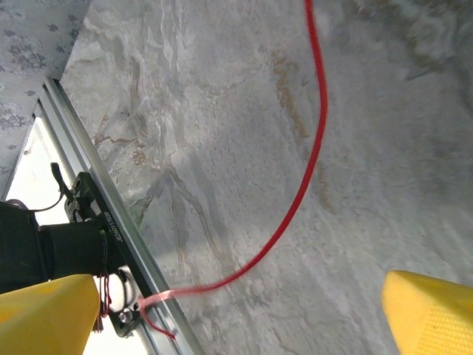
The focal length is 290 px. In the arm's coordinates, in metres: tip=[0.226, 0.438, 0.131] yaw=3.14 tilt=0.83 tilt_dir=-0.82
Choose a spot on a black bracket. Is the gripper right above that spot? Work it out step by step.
Black bracket: at (100, 214)
Spot straight below the gripper: (344, 249)
Gap right in the picture: about -0.277 m
Gap up in the picture: about 0.026 m
Picture right, in the arm's axes = (cos(yaw), sin(yaw)) = (cos(3.14), sin(3.14)) = (-1.000, 0.002)
Picture up, in the arm's axes = (-sin(yaw), cos(yaw)) = (-0.002, -1.000)
Move = gap right * picture right + gap up * picture up = -0.277 * (-1.000, 0.002) + 0.026 * (-0.002, -1.000) = (0.277, -0.027) m
Target = tip + move = (0.226, 0.438) + (0.277, -0.027) = (0.503, 0.411) m
Length of the move = sqrt(0.277^2 + (-0.027)^2) = 0.278 m
Lined up (within 0.02 m)? 0.278 >= 0.02, so no
